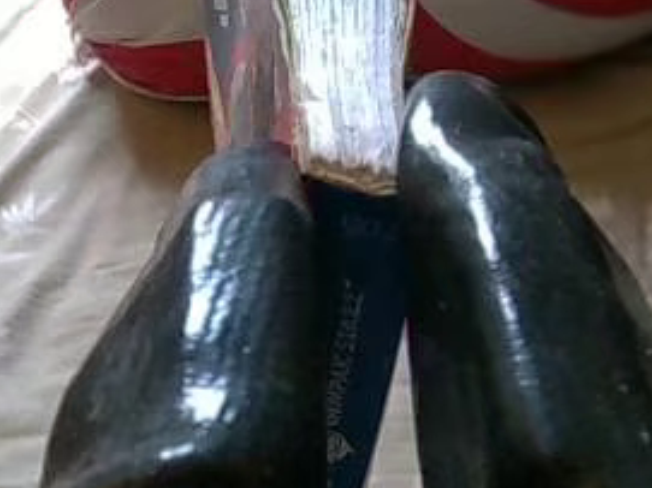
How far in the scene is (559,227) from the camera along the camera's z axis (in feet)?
0.225

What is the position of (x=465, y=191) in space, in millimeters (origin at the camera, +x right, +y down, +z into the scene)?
(10, -4, 72)

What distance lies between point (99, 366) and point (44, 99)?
0.849m

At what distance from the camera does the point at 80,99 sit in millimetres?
862

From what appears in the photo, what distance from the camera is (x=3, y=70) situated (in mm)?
924

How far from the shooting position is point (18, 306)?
0.675 meters

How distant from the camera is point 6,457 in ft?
1.878

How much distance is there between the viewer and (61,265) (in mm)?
703

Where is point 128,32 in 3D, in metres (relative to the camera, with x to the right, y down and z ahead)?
(-0.157, -0.167, 0.759)

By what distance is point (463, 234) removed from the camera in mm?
69

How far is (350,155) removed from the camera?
89 mm

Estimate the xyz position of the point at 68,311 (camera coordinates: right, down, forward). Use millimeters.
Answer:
(-180, 47, 664)

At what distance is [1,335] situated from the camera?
65.4 cm
